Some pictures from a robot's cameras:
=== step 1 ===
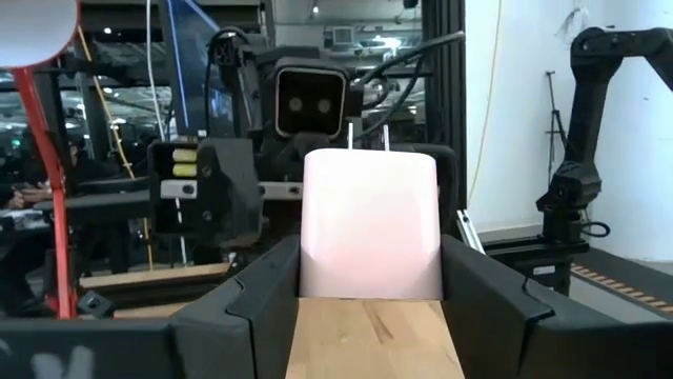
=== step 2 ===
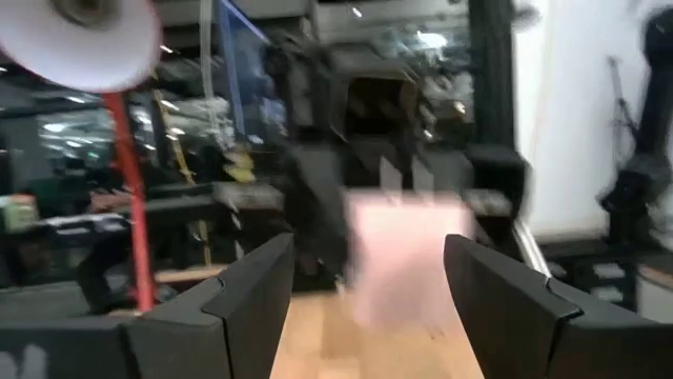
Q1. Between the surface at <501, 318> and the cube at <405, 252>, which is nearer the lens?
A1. surface at <501, 318>

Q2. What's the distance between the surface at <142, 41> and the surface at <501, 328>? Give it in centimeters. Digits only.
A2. 39

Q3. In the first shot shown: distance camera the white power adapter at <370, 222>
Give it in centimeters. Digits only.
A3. 9

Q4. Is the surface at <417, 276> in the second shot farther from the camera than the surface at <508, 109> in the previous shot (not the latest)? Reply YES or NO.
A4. NO

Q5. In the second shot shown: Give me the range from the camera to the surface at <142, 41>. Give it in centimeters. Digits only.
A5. 34

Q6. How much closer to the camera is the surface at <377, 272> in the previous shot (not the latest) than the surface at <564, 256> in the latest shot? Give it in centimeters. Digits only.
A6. 53

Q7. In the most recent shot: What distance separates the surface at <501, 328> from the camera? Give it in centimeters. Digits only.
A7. 8

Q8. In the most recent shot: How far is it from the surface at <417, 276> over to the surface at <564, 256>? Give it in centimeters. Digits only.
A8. 65

